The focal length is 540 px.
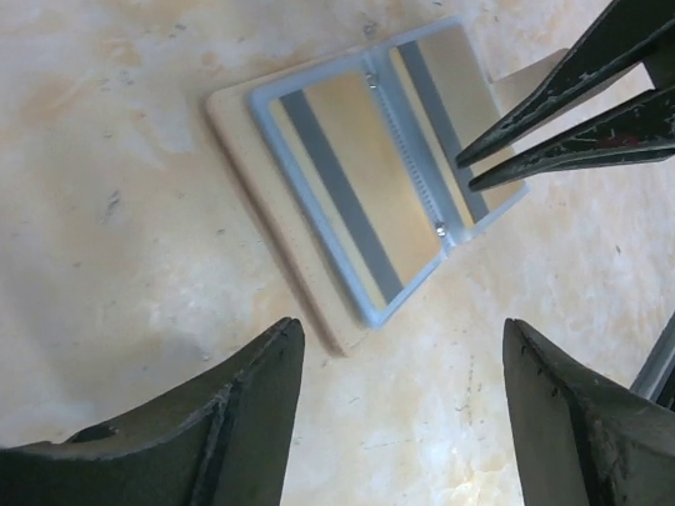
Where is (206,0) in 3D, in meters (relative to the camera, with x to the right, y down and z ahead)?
(-0.045, -0.088, 0.194)

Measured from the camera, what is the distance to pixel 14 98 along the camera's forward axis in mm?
154

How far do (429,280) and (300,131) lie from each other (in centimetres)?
9.1

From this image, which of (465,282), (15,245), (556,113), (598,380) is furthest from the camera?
(465,282)

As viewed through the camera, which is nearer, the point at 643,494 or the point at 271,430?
the point at 643,494

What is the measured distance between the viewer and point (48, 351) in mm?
150

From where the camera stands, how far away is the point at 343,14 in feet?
0.764

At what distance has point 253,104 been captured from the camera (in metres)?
0.186

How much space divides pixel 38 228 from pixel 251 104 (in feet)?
0.245

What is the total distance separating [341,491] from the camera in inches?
7.79

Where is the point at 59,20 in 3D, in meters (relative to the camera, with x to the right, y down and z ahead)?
(-0.079, -0.066, 0.164)

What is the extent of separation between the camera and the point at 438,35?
0.245 m

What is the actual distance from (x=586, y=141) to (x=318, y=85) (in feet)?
0.329

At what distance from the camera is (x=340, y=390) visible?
0.204m

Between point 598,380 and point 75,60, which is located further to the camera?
point 75,60

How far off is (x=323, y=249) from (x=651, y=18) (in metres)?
0.125

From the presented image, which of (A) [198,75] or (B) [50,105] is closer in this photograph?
(B) [50,105]

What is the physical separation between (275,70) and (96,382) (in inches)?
4.90

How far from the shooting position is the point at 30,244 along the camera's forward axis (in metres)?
0.151

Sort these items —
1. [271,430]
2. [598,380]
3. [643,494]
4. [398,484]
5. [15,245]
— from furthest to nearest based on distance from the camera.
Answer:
[398,484] → [15,245] → [271,430] → [598,380] → [643,494]

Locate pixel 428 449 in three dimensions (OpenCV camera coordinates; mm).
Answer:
(39, 84, 227)

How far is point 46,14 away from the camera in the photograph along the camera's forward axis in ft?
0.533

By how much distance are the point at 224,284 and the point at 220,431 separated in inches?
3.93
